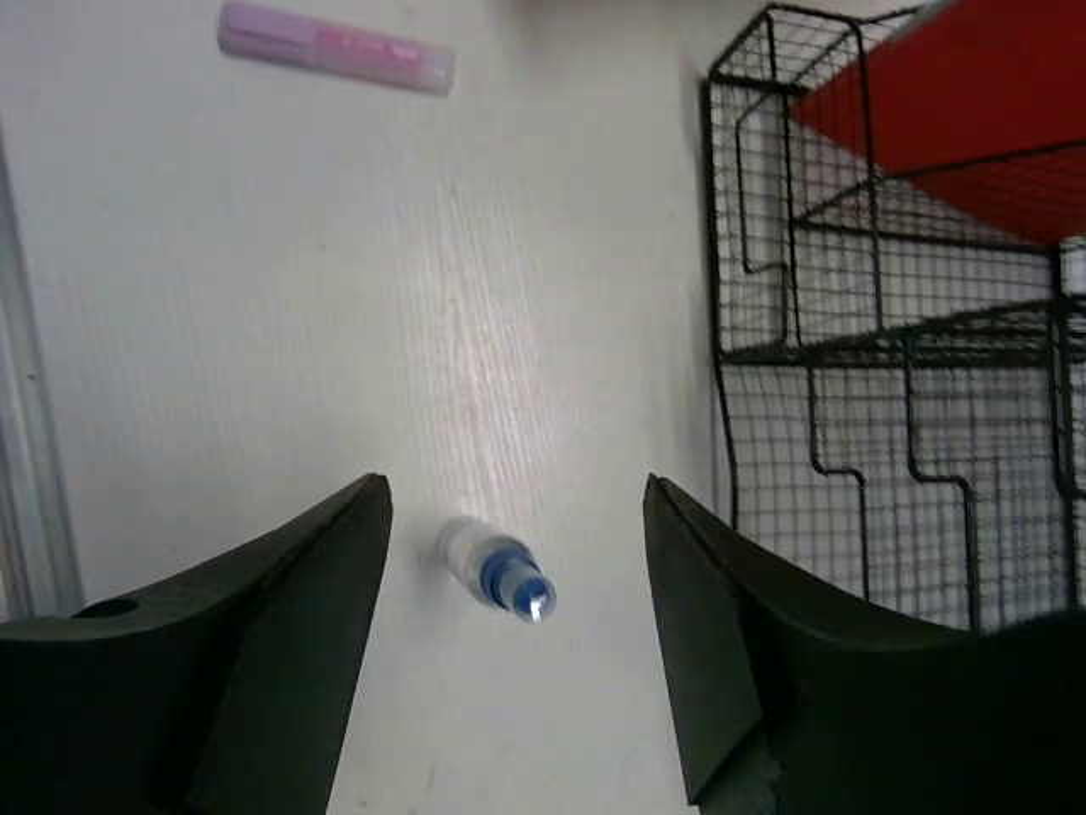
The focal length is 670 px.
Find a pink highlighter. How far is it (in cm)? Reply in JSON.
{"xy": [262, 33], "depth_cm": 33.2}
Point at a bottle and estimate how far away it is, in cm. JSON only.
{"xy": [496, 567], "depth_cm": 26.4}
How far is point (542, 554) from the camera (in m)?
0.38
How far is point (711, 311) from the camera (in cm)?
41.4
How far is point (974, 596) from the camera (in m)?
0.28
